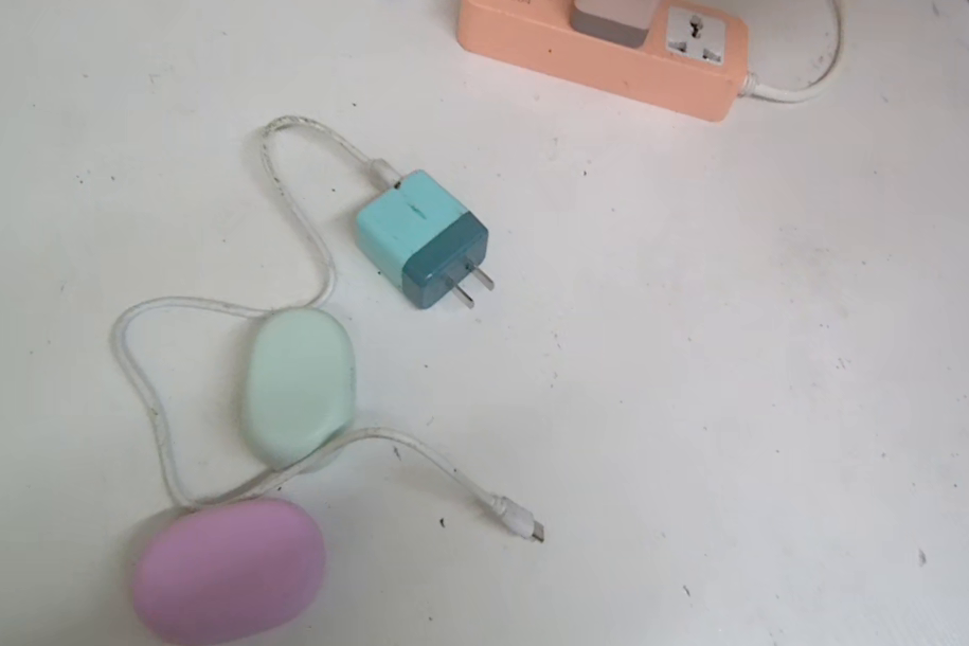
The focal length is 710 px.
Question: Nudge the orange power strip a little rightward in the picture: are the teal charger and the orange power strip then closer together or further apart?
A. closer together
B. further apart
Answer: B. further apart

Question: To stop the orange power strip from being pushed sideways into the teal charger, which side of the orange power strip should a stopper go on, left or right, as the camera sees it?
A. right
B. left
Answer: B. left

Question: With y pointing up, when moving the mouse from the orange power strip to the teal charger, is the vertical offset negative or positive?
A. positive
B. negative
Answer: B. negative

